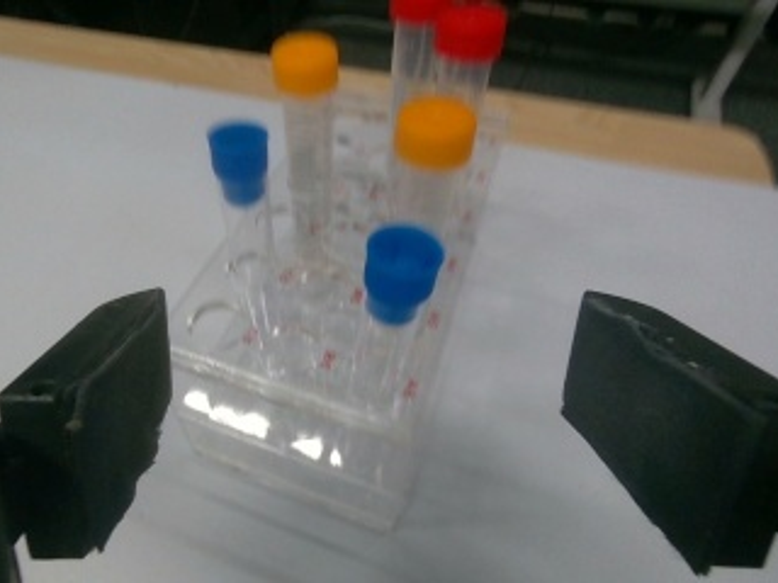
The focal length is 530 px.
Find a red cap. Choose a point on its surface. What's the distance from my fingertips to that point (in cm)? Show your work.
Where the fingertips would meet: at (356, 331), depth ~ 11.2 cm
Red cap: at (472, 44), depth ~ 15.8 cm
Ahead = object depth - fingertip depth = 15.8 - 11.2 = 4.6 cm
Right of the fingertips ~ 3.9 cm
Down from the fingertips ~ -8.3 cm
Straight-line distance = sqrt(ahead**2 + right**2 + down**2) = sqrt(4.6**2 + 3.9**2 + (-8.3)**2) = 10.3 cm
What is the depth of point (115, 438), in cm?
7.2
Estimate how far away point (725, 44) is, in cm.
161.4
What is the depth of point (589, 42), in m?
1.670
